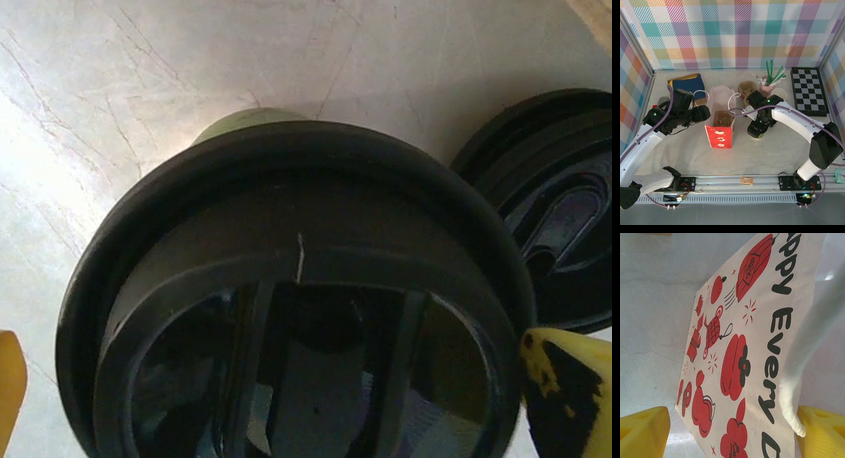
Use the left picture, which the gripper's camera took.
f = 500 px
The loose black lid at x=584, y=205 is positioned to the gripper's right.
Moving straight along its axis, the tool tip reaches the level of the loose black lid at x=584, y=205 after 8.6 centimeters.
